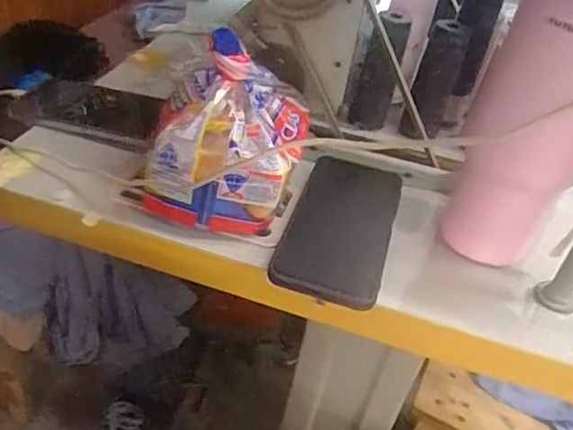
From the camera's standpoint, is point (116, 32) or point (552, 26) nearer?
point (552, 26)

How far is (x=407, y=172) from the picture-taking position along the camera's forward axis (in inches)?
21.00

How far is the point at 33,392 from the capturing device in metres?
1.099

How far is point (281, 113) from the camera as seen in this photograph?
1.410 feet

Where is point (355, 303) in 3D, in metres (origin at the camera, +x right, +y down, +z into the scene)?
(0.046, 0.060, 0.384)

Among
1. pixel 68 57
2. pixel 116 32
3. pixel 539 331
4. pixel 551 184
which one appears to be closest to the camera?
pixel 551 184

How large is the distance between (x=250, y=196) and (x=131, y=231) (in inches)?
3.86

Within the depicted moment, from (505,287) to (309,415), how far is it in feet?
0.991

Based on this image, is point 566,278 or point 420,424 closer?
point 566,278

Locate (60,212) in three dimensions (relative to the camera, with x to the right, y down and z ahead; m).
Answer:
(-0.181, -0.002, 0.438)

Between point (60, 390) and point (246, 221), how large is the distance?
2.880ft

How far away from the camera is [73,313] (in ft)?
2.791

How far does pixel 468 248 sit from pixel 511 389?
0.323 meters

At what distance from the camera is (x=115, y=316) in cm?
87.1

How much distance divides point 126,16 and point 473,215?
1021 mm

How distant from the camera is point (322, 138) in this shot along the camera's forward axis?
1.882ft

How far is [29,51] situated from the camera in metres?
1.060

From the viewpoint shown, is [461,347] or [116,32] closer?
[461,347]

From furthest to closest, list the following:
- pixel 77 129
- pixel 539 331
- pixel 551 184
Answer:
pixel 77 129 → pixel 539 331 → pixel 551 184

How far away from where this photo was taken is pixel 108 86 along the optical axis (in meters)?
0.568

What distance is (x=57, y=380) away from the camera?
1.106 m

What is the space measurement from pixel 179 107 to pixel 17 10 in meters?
0.948

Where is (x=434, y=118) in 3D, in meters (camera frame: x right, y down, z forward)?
(0.152, -0.099, 0.585)
